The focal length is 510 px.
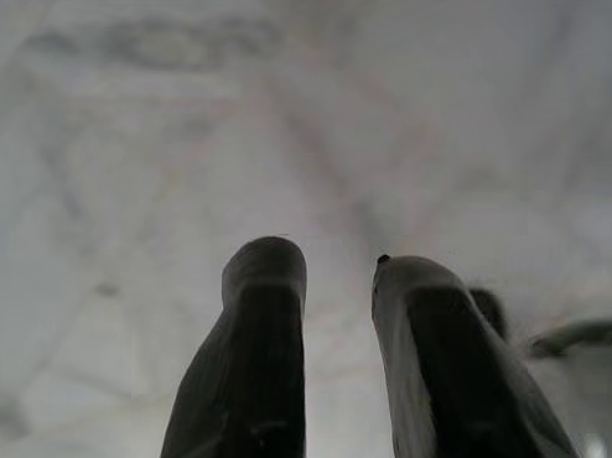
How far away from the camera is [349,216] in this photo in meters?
0.623

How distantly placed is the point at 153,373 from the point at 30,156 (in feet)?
1.249

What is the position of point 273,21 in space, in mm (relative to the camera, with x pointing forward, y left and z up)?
(663, 44, 277)

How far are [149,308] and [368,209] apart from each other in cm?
30.8

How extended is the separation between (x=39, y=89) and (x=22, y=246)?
0.242m

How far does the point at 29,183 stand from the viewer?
2.417 ft

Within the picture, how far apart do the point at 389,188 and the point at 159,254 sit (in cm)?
30.7

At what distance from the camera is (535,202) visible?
59.6cm

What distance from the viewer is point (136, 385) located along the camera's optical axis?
64.5cm

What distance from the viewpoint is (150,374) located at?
0.642 meters

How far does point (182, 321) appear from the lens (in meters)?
0.638

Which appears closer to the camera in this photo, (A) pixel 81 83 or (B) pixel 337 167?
(B) pixel 337 167

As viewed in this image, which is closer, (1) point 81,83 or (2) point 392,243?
(2) point 392,243

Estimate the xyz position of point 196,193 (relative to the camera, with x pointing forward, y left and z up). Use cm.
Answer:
(64.8, 14.2, 4.5)

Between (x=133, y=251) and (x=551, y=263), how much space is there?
20.42 inches

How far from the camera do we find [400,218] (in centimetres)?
61.6

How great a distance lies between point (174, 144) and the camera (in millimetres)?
665

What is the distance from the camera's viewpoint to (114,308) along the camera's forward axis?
66.1cm

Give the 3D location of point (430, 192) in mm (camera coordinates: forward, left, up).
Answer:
(614, -151, 44)

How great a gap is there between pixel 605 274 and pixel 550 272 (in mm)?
59

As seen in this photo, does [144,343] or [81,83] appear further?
[81,83]
